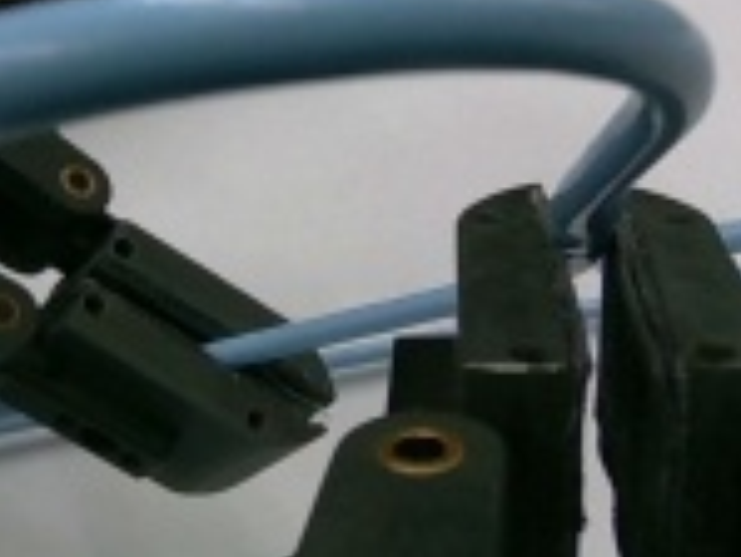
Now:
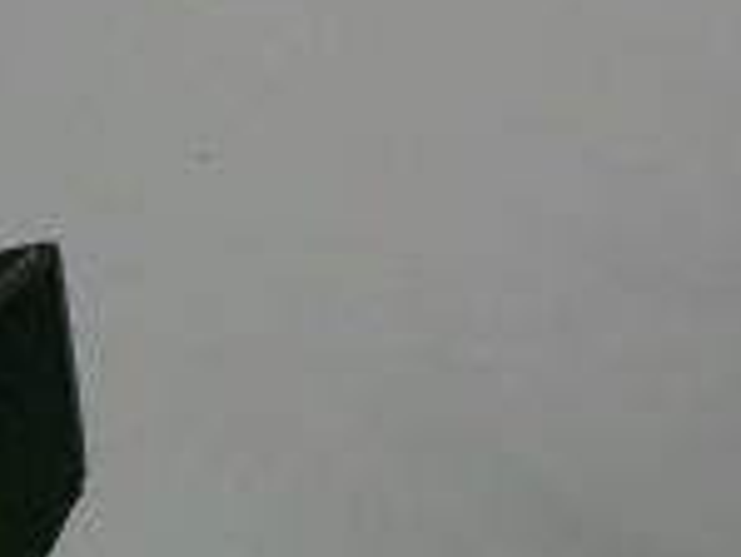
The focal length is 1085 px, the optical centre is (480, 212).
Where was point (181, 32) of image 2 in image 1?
hidden
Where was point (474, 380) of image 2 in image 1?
out of view
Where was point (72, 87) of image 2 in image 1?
hidden
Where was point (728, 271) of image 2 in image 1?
out of view
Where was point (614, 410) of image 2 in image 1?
out of view
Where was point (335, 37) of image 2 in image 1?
out of view
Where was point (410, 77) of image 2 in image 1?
out of view
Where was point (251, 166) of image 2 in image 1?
out of view
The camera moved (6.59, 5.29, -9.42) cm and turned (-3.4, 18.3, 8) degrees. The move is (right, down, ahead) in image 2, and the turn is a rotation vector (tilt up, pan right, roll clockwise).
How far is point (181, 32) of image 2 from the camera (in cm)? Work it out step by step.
Match in image 1: hidden, so can't triangulate
Depth ≈ 33.3 cm
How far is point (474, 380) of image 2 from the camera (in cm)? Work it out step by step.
Match in image 1: out of view, so can't triangulate
Depth ≈ 23.2 cm
